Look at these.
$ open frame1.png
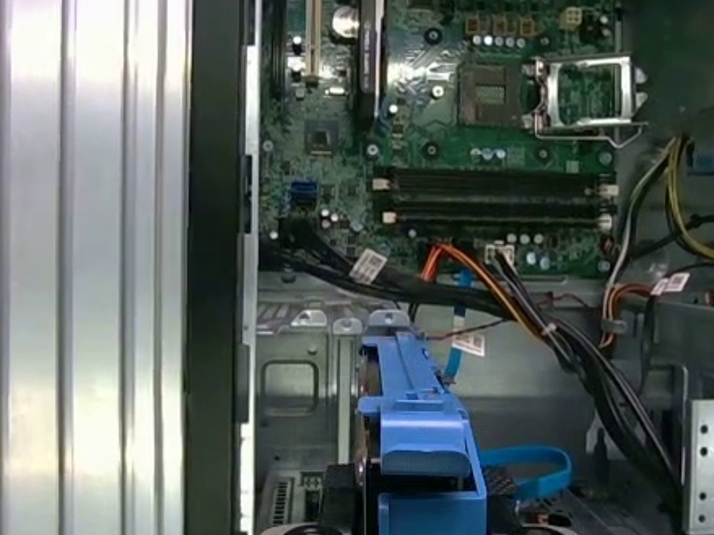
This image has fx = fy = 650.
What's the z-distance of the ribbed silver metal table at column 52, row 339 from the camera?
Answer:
42.3 centimetres.
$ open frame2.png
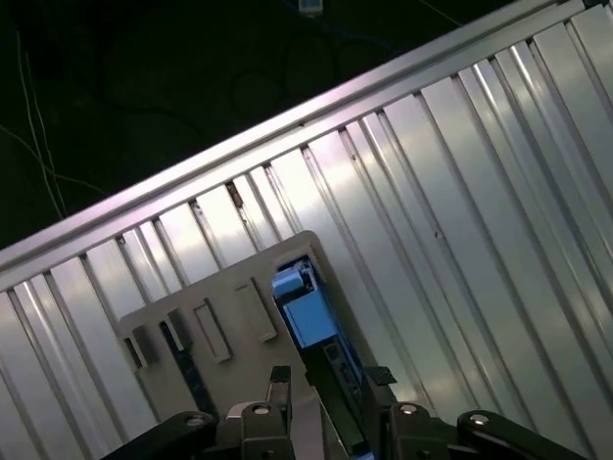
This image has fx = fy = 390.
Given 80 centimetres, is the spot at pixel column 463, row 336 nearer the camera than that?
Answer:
Yes.
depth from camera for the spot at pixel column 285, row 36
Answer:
119.9 centimetres.
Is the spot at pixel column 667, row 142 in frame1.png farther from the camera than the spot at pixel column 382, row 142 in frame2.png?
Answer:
Yes.
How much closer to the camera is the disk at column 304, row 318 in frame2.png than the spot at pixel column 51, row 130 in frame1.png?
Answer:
21.1 centimetres.
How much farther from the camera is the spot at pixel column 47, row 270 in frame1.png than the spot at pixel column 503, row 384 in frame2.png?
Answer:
5.6 centimetres.
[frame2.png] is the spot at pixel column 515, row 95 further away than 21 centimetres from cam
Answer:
Yes.
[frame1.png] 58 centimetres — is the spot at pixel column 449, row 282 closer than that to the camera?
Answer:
Yes.
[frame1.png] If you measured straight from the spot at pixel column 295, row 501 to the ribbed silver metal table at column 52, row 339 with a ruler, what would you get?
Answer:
18.9 centimetres.
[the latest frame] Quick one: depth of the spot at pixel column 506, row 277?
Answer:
36.9 centimetres.
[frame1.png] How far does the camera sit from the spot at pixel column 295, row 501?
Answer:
38.4 centimetres.
